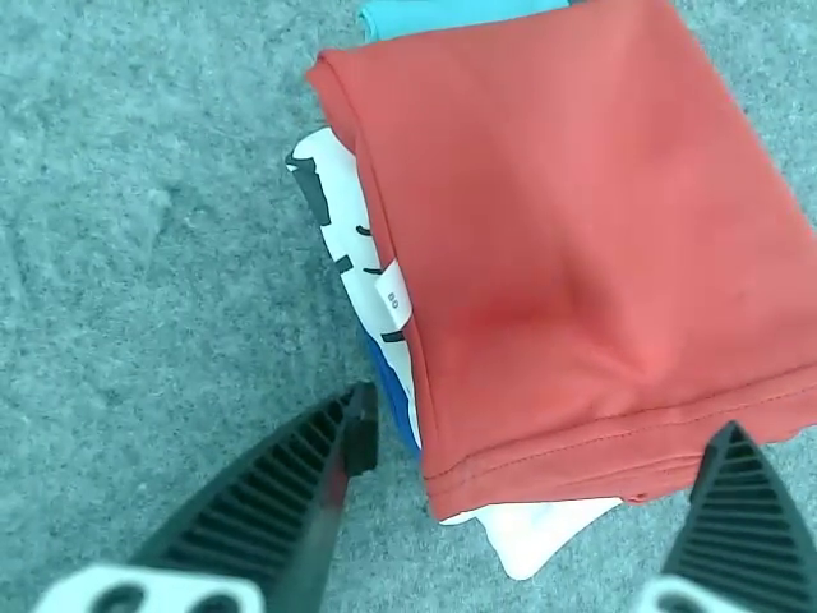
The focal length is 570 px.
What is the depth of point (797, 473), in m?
0.30
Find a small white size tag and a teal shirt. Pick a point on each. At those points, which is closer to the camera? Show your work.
Small white size tag: pixel (389, 286), depth ~ 17.5 cm
Teal shirt: pixel (387, 18), depth ~ 22.5 cm
Comparison: 17.5 < 22.5
Answer: small white size tag
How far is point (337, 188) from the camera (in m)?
0.19
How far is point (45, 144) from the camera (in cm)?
21.7
